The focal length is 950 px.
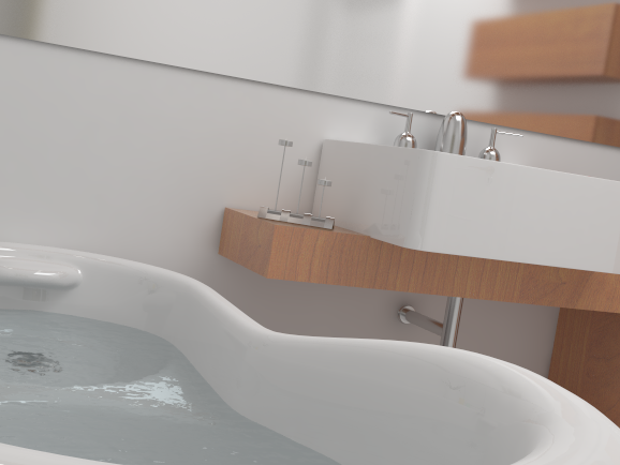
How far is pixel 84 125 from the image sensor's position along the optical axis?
2.28 metres

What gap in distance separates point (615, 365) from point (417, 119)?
88 centimetres

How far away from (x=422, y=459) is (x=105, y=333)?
3.16ft

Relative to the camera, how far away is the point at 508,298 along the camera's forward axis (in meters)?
2.41

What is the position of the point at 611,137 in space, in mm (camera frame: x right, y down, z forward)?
(913, -288, 2908)

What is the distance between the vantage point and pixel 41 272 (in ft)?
6.85

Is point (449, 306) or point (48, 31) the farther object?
point (449, 306)

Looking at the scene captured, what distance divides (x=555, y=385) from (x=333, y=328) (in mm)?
1532

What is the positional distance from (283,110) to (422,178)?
56cm

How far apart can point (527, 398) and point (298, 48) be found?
1560 millimetres

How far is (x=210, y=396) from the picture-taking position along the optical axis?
5.41ft

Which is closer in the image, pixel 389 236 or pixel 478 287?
pixel 389 236

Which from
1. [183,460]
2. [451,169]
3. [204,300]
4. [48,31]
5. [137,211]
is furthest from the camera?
[137,211]

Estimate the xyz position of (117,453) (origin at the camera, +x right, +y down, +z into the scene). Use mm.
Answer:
(-258, 297, 1276)

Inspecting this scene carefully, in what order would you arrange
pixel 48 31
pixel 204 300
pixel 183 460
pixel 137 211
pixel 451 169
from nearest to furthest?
1. pixel 183 460
2. pixel 204 300
3. pixel 451 169
4. pixel 48 31
5. pixel 137 211

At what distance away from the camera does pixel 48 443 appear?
1.27m

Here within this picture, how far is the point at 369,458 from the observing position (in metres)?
1.35

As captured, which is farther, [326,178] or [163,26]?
[326,178]

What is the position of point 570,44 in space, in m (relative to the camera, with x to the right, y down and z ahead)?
(0.76, -0.55, 2.80)

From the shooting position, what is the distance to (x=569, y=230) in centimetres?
222

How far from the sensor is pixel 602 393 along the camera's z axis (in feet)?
8.92

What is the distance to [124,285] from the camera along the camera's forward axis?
2161mm

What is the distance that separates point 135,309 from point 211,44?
704 mm
